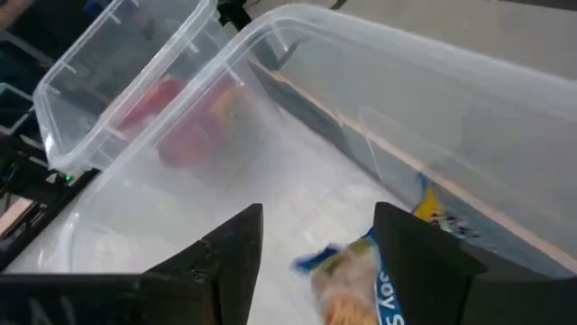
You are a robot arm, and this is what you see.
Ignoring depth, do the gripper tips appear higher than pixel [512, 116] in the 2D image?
No.

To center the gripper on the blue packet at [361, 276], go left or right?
Right, no doubt.

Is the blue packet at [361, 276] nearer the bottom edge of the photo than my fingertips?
Yes.

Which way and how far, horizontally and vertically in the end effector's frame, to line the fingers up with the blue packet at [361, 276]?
The gripper should go 0.038 m right and 0.082 m down.

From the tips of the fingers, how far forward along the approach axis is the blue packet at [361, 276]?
Approx. 0.060 m.

